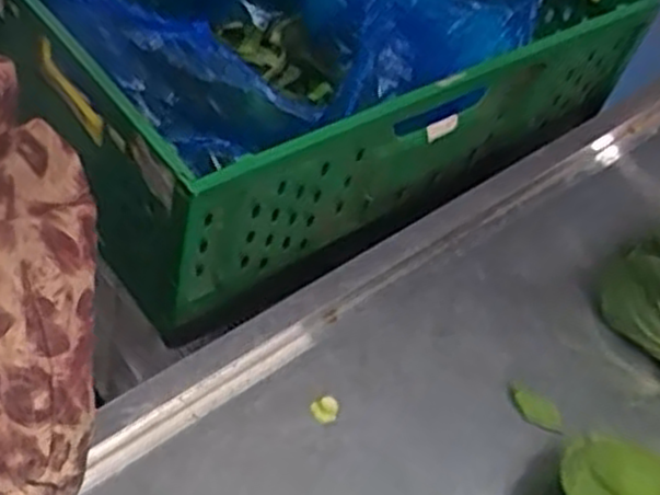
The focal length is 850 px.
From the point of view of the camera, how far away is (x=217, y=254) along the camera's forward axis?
722 mm

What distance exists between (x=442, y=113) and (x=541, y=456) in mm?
376

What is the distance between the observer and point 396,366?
53.9 cm

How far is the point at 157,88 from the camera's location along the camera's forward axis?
71.1cm

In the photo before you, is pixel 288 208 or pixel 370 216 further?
pixel 370 216

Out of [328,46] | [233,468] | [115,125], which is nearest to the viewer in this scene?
[233,468]

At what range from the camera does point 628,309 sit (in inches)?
23.33

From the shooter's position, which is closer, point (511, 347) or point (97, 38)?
point (511, 347)

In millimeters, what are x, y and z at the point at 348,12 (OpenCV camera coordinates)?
(17, -264, 971)

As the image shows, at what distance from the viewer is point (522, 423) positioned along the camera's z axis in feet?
1.780

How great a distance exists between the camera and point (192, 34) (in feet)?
2.320

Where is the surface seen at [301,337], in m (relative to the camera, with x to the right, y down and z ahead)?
(-0.019, 0.056, 0.532)

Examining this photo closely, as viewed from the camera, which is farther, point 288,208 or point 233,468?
point 288,208

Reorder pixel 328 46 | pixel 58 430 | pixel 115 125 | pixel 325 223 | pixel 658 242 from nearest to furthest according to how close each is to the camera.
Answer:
pixel 58 430, pixel 658 242, pixel 115 125, pixel 325 223, pixel 328 46

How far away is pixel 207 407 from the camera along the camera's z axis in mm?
495

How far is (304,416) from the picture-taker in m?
0.505

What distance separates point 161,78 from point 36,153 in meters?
0.367

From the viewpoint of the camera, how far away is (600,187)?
2.231 ft

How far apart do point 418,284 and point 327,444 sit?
5.53 inches

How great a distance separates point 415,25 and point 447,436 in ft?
1.566

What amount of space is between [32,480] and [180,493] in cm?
17.7

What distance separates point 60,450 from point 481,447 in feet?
0.981

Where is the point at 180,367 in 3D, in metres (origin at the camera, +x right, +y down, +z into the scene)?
(-0.086, 0.069, 0.477)
